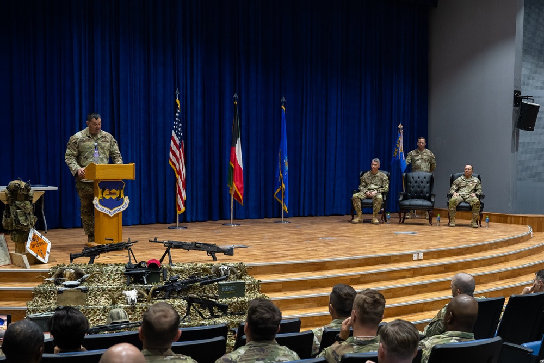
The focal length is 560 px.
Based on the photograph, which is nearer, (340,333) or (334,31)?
(340,333)

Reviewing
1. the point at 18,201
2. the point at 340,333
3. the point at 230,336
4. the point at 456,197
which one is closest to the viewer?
the point at 340,333

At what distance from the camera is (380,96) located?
41.2ft

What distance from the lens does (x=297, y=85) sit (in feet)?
37.5

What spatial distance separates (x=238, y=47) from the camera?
10.6 meters

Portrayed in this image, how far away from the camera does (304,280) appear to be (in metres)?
5.88

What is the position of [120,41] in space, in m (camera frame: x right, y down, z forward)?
(-2.52, -2.33, 9.26)

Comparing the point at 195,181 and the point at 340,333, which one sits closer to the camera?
the point at 340,333

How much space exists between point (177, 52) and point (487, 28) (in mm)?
6580

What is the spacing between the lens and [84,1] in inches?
352

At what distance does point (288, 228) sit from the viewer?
9.45m

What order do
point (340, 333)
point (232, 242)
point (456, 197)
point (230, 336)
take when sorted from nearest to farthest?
point (340, 333) → point (230, 336) → point (232, 242) → point (456, 197)

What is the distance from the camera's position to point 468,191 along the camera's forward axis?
10250 millimetres

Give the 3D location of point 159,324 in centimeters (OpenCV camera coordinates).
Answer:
(-48, 61, 236)

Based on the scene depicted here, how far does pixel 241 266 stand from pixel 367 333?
3.10 meters

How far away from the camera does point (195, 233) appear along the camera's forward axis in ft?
27.6

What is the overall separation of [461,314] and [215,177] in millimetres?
7827

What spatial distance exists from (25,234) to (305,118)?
6.90m

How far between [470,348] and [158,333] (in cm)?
140

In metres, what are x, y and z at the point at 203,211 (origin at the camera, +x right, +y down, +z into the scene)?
(-1.28, 0.57, 10.33)

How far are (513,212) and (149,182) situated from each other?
7.30 metres

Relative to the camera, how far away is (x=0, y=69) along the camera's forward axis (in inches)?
328
